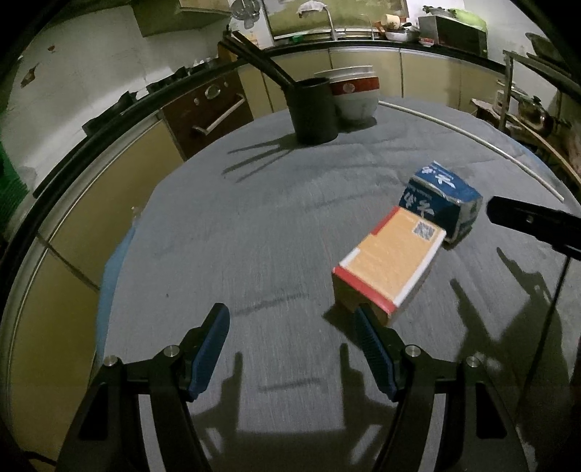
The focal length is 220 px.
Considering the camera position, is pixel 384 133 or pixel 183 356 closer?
pixel 183 356

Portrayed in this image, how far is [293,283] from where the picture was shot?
0.190 metres

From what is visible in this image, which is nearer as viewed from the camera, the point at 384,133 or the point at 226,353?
the point at 226,353

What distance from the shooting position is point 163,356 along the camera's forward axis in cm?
6.9

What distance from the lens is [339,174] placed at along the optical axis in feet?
0.882

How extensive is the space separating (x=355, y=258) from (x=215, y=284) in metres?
0.135

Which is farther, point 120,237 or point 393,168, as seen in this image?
point 120,237

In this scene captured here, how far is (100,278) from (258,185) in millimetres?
358

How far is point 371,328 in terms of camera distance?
93mm

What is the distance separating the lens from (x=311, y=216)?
233mm

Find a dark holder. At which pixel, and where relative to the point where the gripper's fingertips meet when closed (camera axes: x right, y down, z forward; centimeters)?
[314,109], offset (3.7, -24.9, 16.1)

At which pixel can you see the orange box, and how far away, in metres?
(390, 263), 0.129 metres

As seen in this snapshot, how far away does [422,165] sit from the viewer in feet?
0.825

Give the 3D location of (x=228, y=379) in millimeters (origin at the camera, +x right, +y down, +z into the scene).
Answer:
(-48, 101, 148)

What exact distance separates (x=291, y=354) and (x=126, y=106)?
828 mm

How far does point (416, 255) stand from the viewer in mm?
128

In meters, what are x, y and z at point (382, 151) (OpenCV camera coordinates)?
(0.137, -0.145, 0.287)

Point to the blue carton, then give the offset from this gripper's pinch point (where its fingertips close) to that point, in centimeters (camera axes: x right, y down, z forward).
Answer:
[441,199], offset (13.5, -7.9, 3.2)

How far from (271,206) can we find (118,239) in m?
0.351

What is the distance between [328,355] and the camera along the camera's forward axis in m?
0.147
